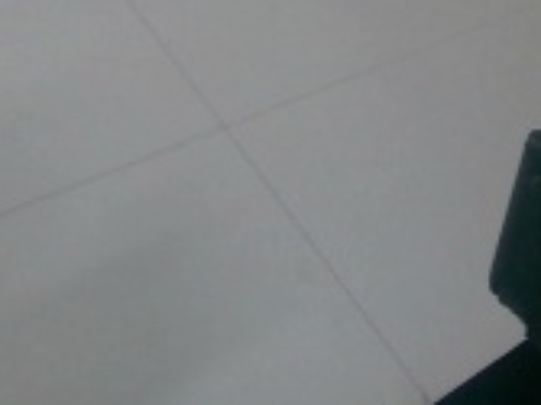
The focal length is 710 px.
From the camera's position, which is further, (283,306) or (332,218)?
(332,218)

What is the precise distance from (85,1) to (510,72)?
0.17m

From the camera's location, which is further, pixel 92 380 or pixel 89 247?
pixel 89 247

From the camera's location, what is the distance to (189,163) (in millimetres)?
232

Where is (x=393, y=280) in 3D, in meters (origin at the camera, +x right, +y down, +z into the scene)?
(0.037, 0.025, 0.237)

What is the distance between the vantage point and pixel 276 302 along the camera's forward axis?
0.22 meters

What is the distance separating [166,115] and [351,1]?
0.359ft

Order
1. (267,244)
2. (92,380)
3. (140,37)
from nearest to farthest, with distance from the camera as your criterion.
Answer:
(92,380)
(267,244)
(140,37)

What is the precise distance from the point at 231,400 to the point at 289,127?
0.339 feet

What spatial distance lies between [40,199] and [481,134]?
171 millimetres

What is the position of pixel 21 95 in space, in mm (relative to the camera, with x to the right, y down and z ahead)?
(-82, -36, 222)

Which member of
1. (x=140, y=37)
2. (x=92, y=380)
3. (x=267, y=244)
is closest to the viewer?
(x=92, y=380)

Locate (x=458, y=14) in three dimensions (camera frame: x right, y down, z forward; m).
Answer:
(0.077, -0.080, 0.327)

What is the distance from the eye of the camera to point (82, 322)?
7.43 inches

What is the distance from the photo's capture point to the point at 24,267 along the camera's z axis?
19.1 cm

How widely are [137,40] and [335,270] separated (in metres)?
0.11

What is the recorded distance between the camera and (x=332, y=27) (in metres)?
0.29

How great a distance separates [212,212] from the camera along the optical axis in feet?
0.74

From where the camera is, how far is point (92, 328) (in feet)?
0.62

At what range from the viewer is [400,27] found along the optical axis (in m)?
0.31

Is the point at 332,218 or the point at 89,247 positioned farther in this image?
the point at 332,218

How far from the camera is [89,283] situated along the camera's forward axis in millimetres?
196

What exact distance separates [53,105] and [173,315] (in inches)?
3.21
